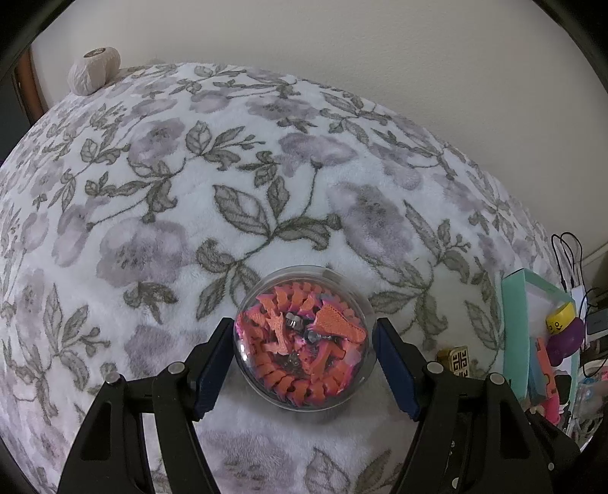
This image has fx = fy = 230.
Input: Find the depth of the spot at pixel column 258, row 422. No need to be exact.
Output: 10 centimetres.
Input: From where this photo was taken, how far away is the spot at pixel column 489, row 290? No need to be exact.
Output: 16 centimetres.
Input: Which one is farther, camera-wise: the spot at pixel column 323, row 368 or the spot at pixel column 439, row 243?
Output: The spot at pixel column 439, row 243.
